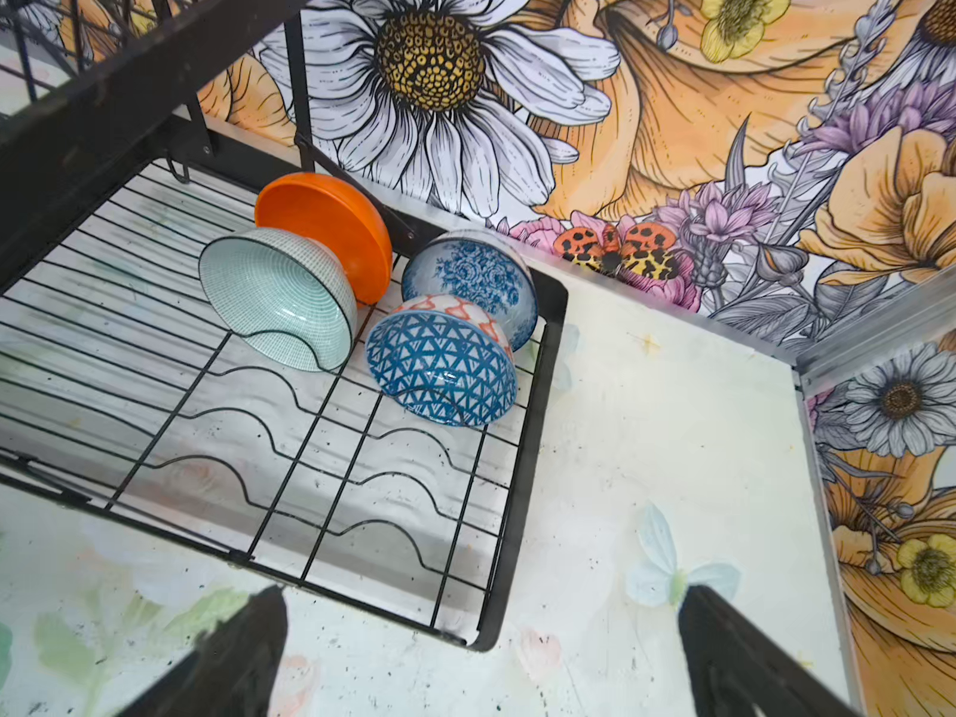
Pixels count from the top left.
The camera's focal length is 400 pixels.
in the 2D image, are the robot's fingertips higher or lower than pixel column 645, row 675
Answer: higher
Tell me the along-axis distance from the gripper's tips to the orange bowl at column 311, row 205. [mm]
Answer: approx. 274 millimeters
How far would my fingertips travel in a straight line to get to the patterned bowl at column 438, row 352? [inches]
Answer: approx. 10.4 inches
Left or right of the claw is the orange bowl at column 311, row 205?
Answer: left
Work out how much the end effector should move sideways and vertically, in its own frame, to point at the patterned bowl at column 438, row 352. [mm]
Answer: left: 36 millimeters; down: 48 millimeters
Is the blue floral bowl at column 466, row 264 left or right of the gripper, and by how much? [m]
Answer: left: 0.012 meters
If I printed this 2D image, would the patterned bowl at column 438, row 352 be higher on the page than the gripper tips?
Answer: yes
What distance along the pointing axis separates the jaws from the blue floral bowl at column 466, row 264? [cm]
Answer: approx. 31.0 centimeters
